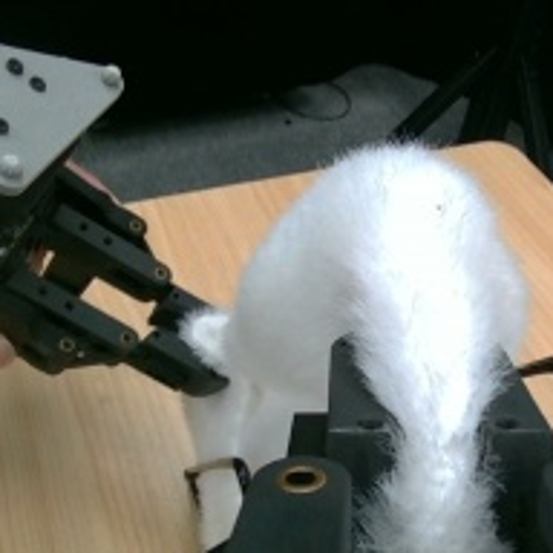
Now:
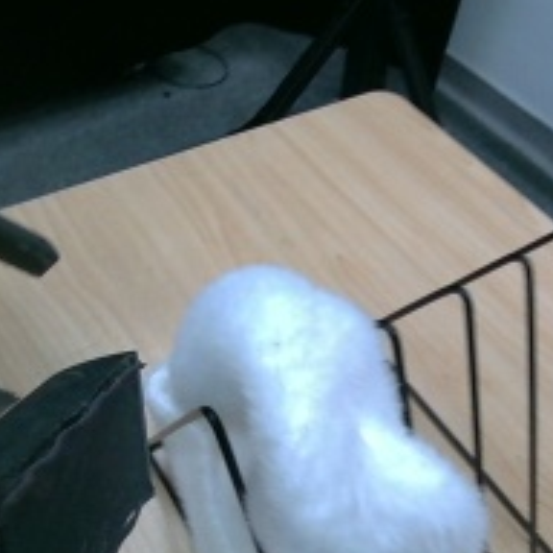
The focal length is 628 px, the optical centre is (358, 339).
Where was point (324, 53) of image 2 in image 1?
[446, 100]
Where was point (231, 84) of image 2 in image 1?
[352, 120]
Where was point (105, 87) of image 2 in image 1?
[232, 109]
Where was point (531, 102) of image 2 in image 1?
out of view
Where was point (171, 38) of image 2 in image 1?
[302, 70]
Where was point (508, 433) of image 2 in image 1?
out of view
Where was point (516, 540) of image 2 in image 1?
out of view
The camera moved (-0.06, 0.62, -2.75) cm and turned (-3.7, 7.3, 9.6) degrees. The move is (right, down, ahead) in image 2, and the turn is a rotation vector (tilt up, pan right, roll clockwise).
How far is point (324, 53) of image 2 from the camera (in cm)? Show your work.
In image 1: (446, 100)
Lens distortion: small
Without the rotation = (446, 100) rotated by (3.7, -7.3, -9.6) degrees = (322, 49)
Shift in y = 49 - 53 = -4 px, too small to triangulate
Depth ≈ 135.1 cm
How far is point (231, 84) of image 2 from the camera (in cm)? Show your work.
In image 1: (352, 120)
Lens distortion: small
Without the rotation = (352, 120) rotated by (3.7, -7.3, -9.6) degrees = (229, 81)
Shift in y = 81 - 84 = -3 px, too small to triangulate
Depth ≈ 161.9 cm
